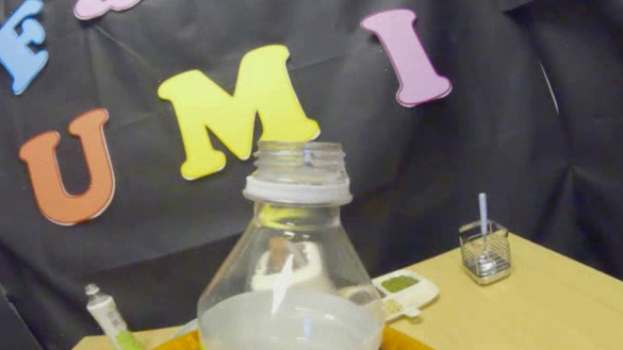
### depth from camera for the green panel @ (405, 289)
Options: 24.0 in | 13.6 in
24.0 in

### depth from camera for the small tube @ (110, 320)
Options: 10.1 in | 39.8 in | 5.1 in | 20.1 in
20.1 in

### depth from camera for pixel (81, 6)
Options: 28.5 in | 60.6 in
28.5 in

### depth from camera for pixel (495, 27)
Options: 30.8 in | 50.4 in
30.8 in

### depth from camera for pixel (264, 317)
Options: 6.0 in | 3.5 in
3.5 in

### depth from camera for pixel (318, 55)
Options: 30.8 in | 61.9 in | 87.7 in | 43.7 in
30.8 in

